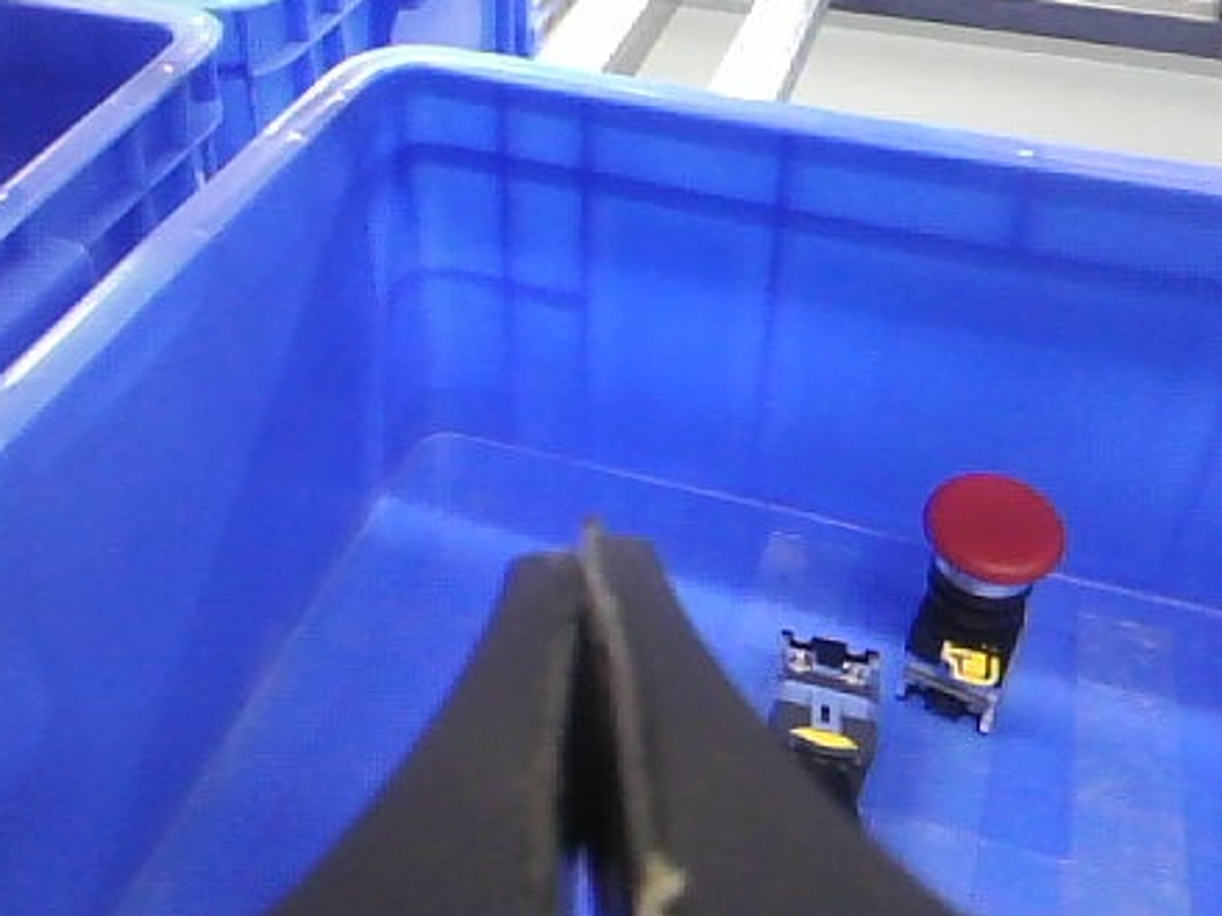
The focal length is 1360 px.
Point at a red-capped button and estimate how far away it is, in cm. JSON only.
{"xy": [995, 527], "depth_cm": 37.5}
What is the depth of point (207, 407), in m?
0.356
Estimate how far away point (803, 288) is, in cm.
41.9
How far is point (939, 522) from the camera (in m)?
0.378
